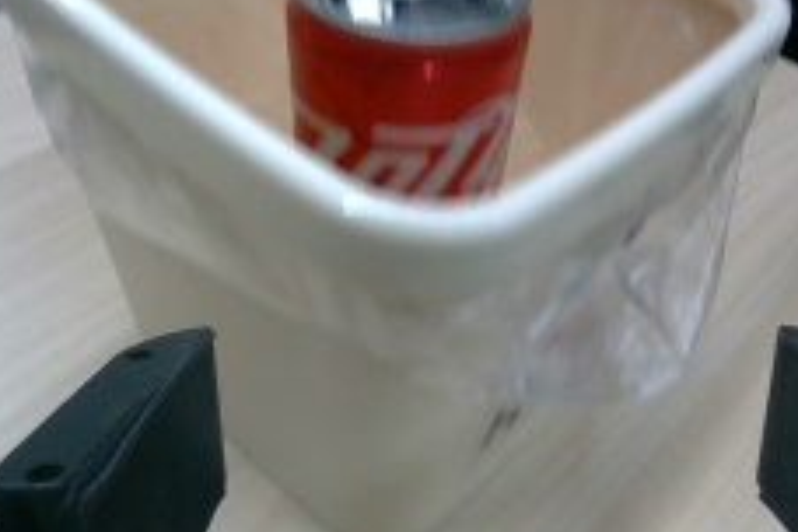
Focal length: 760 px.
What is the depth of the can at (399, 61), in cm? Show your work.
Actual size ≈ 5.2 cm
Endpoints: (292, 61), (523, 61)
Size in pixels = 523 - 292 = 231 px
Depth = focal length * actual size / size in pixels = 760 * 5.2 / 231 = 17.1 cm
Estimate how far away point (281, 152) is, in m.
0.13
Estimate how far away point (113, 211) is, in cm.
18.1
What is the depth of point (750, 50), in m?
0.18
